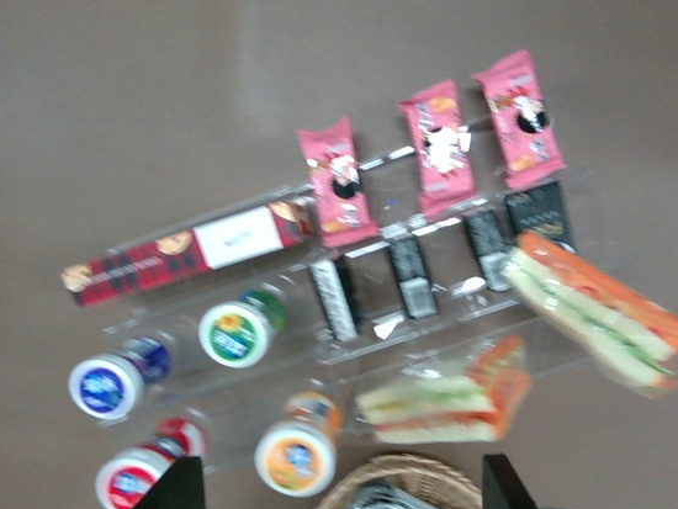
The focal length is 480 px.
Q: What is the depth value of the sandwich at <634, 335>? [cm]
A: 31.8 cm.
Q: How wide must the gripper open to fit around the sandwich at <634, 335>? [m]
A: 0.052 m.
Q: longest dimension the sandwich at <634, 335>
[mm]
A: 137 mm.
